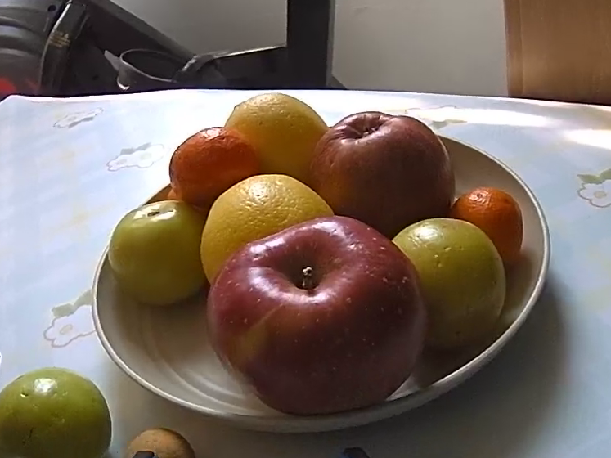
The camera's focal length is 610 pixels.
Reading the image line by line, starting at the top like a page of text, which of the exercise bike @ (42, 33) or the red apple @ (316, 310) comes earlier?
the exercise bike
The exercise bike @ (42, 33) should sit in the middle of the final image. Adding canvas is not allowed, only trimming: which side, left or right?
right
After turning the image 90 degrees counterclockwise, is the red apple @ (316, 310) below or above the exercise bike @ (42, 33)?
above
